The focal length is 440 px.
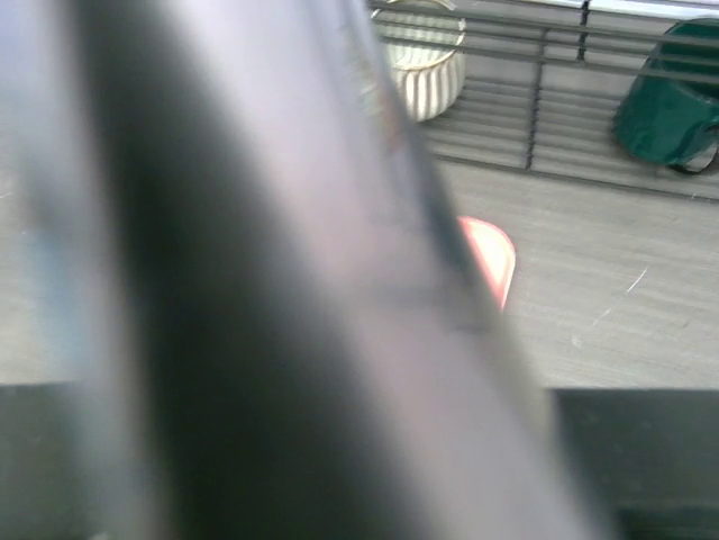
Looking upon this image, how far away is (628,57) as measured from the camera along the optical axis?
1.467ft

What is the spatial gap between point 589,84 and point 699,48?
0.11 meters

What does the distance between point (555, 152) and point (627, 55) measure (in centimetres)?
13.9

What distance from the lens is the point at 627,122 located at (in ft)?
1.28

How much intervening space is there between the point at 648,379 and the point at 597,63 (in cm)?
31.7

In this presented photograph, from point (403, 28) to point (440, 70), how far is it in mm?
51

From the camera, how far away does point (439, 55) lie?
0.36 meters

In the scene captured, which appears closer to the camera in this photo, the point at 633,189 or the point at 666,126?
the point at 666,126

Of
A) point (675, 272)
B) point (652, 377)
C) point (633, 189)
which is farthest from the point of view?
point (633, 189)

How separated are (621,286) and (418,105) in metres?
0.24

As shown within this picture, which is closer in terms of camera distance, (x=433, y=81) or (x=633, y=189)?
(x=433, y=81)

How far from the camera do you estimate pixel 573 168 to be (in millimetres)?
416

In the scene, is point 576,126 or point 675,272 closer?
point 675,272

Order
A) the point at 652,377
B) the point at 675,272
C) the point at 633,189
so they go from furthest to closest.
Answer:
the point at 633,189
the point at 675,272
the point at 652,377

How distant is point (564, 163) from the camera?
0.42 metres

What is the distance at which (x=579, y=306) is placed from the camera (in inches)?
14.64

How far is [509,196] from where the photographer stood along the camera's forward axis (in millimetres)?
412

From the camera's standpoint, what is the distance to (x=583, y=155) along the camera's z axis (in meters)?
0.42

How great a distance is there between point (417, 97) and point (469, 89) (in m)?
0.10

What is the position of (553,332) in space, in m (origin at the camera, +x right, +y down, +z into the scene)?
(0.160, 0.052, 0.366)

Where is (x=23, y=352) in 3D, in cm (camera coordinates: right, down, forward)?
(-30.3, 7.4, 38.9)

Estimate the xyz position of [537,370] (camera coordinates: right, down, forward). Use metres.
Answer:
(0.143, 0.082, 0.356)

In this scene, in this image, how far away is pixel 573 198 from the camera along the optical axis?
407 millimetres
